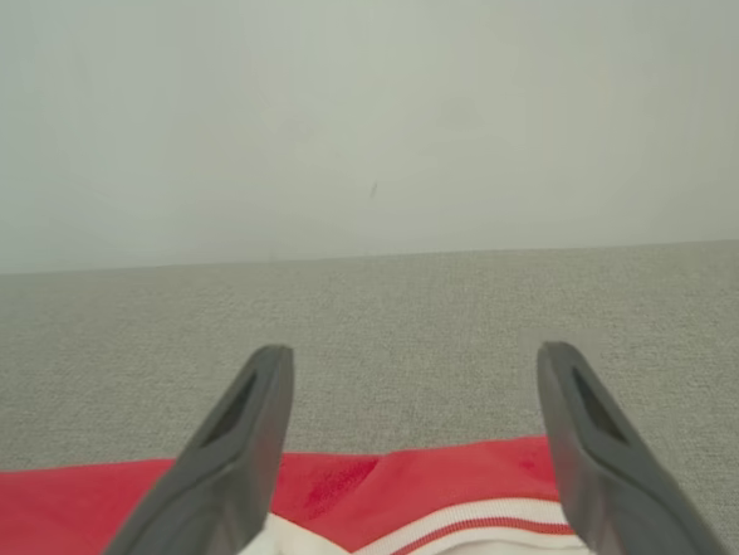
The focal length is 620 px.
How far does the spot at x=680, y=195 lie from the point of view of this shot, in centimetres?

53.9cm

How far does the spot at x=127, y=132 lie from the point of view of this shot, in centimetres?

61.5cm

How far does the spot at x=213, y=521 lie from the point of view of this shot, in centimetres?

7.8cm

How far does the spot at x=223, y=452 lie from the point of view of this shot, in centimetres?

8.6cm

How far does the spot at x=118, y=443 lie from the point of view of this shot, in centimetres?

29.8cm

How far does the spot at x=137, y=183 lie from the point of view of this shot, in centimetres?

63.8cm

